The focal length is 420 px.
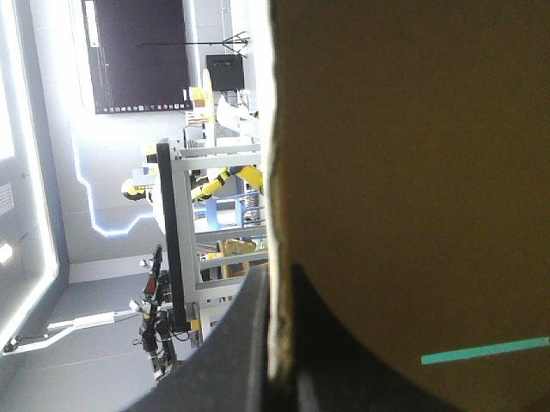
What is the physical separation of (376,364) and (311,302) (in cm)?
2.4

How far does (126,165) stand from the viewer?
538.3 centimetres

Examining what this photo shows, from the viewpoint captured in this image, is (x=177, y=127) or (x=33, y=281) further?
(x=177, y=127)

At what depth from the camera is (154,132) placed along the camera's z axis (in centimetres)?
543.6

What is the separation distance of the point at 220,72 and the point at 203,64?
0.322m

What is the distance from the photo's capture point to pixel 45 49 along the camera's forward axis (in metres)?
5.027

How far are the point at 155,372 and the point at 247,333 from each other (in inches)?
88.59

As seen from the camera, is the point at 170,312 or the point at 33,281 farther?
the point at 33,281

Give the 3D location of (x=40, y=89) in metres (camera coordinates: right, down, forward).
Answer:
(-2.697, -1.118, 5.022)

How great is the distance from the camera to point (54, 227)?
5.056 m

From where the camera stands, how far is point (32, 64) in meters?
4.904

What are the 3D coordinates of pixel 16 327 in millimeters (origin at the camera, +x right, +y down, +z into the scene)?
(-2431, 1365, 4099)

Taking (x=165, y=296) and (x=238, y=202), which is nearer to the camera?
(x=165, y=296)

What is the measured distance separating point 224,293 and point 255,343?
6.472 feet

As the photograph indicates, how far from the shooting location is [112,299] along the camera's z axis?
485.1cm

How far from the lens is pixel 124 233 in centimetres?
542.8

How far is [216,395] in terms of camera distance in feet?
0.203
